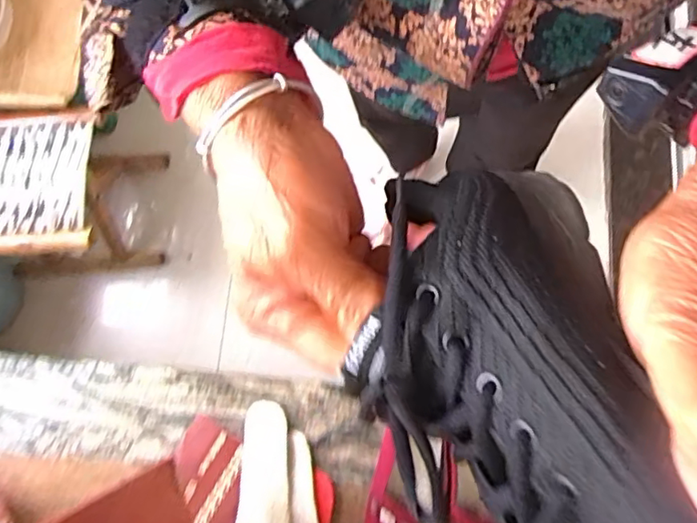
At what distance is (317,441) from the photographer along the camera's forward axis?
0.751 metres

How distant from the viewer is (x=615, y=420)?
155 mm

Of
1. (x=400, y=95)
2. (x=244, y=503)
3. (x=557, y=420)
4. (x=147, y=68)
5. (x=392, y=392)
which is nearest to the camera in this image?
(x=557, y=420)

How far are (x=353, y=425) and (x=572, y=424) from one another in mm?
609

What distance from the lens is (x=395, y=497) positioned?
0.677m

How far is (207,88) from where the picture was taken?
0.243m

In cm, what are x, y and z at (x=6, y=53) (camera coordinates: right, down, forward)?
(-65.3, -40.5, 109.3)

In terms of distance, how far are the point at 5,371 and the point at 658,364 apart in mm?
839

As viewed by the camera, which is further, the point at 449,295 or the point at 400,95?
the point at 400,95

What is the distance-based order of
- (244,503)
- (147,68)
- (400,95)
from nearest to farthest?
(147,68) → (400,95) → (244,503)

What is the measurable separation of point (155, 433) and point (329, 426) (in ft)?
0.720

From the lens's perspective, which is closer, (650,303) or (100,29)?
(650,303)

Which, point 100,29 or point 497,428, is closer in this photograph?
point 497,428

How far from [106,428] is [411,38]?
677 mm

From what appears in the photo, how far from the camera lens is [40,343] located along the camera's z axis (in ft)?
4.070

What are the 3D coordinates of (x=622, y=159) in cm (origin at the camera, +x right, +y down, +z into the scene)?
(60.4, -22.7, 120.8)

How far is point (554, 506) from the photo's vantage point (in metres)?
0.163

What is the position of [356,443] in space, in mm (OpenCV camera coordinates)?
(13, 217, 745)

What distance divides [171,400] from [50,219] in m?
0.446

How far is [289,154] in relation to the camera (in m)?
0.218

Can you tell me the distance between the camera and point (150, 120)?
1.314 meters

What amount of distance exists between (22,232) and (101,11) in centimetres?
86.6

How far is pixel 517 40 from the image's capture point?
276mm
